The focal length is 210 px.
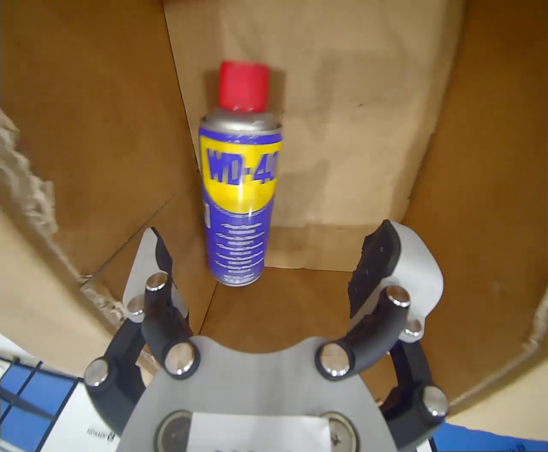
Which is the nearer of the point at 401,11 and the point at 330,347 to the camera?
the point at 330,347

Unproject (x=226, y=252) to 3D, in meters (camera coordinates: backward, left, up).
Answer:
(-0.187, 0.037, -0.030)

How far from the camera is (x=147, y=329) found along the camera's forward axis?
0.070m

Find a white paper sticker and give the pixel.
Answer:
(257, 430)

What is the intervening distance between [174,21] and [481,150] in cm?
23.9

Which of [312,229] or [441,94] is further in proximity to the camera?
[312,229]

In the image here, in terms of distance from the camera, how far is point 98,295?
102mm

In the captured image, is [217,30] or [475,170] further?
[217,30]

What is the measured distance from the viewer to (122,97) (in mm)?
113

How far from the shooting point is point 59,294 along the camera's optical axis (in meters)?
0.089

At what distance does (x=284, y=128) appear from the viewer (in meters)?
0.182

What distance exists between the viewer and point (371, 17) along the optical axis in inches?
5.11

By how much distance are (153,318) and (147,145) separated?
0.112 meters

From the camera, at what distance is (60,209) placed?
8.4cm

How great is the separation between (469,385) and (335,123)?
0.724ft

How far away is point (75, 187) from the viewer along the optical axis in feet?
0.293

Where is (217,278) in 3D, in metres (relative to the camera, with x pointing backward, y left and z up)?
(-0.212, 0.051, -0.061)

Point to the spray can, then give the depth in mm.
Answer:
[239, 202], 155 mm

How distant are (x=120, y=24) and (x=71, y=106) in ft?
0.213
